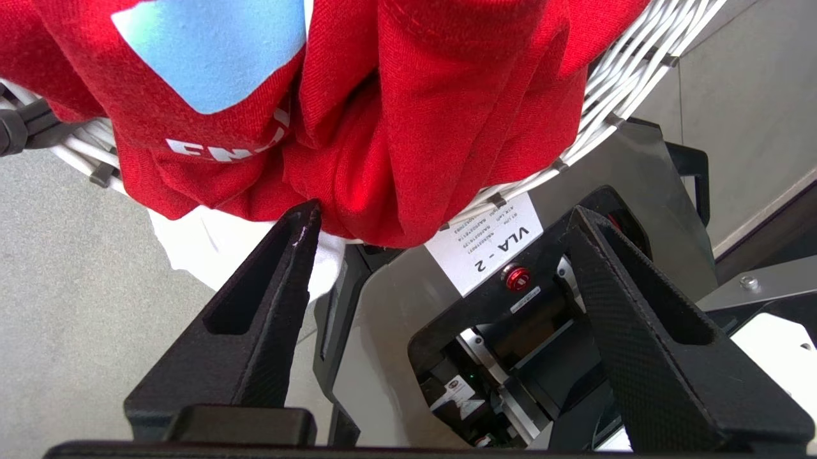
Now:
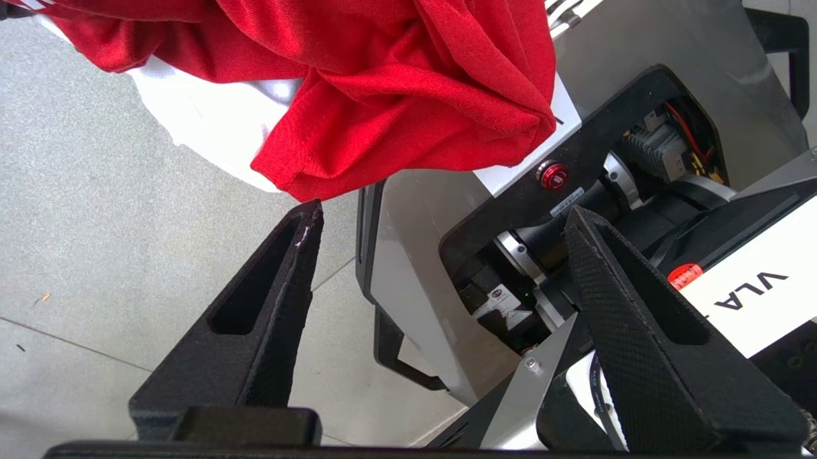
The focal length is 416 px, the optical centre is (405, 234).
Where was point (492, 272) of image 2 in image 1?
[450, 364]
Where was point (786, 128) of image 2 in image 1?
[696, 235]
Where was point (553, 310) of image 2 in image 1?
[521, 412]
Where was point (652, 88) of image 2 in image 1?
[599, 202]
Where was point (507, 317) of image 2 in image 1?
[461, 407]
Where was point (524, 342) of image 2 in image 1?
[476, 432]
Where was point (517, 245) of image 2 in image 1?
[474, 336]
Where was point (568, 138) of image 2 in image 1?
[530, 244]
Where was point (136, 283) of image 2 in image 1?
[39, 375]
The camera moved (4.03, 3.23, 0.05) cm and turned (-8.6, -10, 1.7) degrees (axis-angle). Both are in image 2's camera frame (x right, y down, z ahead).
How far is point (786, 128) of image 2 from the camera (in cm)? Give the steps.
In image 1: (696, 235)
Lens distortion: too large to triangulate
Depth by eye: about 43.9 cm
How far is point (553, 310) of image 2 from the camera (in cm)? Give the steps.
In image 1: (521, 412)
Lens distortion: small
Without the rotation = (521, 412) rotated by (8.6, 10, -1.7) degrees = (600, 346)
Disparity in x = 600 - 553 = 47 px
Pixels from centre = 600 - 405 = 195 px
Depth = (focal length * move right - pixels from centre * move ahead) / disparity = (416 * 4.03 - 195 * 0.05) / 47 = (1676.48 - 9.75) / 47 = 1666.73 / 47 = 35.5 cm
